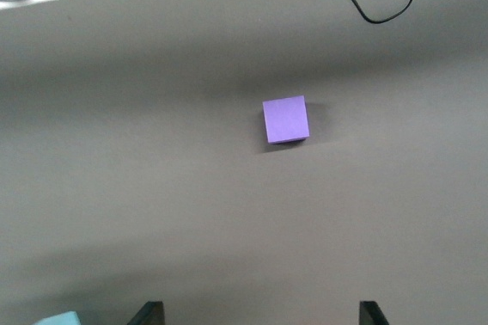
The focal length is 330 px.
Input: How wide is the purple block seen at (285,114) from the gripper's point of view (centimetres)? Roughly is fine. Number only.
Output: 6
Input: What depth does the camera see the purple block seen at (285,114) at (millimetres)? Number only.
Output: 482
